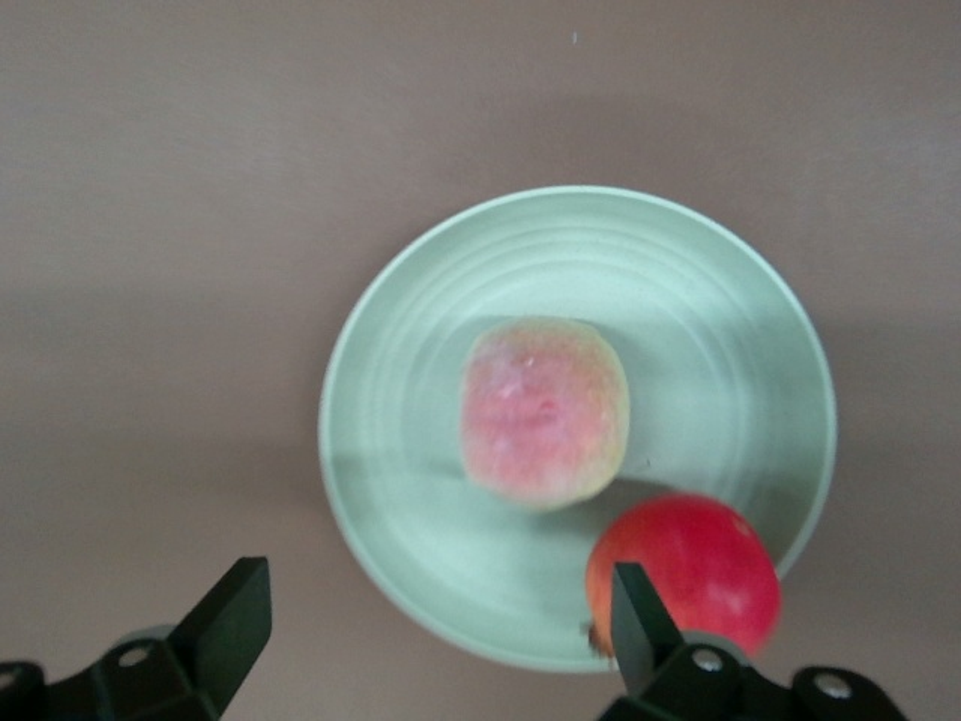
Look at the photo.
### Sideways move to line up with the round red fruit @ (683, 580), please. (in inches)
Estimate: 3.4 in right.

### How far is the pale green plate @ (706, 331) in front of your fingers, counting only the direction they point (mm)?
Around 105 mm to go.

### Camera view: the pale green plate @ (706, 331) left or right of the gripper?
It's right for the pale green plate @ (706, 331).

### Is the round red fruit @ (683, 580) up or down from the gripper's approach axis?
It's down in the gripper's frame.

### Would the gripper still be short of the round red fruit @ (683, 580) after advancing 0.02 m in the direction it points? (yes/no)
yes

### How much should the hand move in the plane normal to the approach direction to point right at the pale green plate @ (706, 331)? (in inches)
Move 4.4 in right and 2.4 in up.

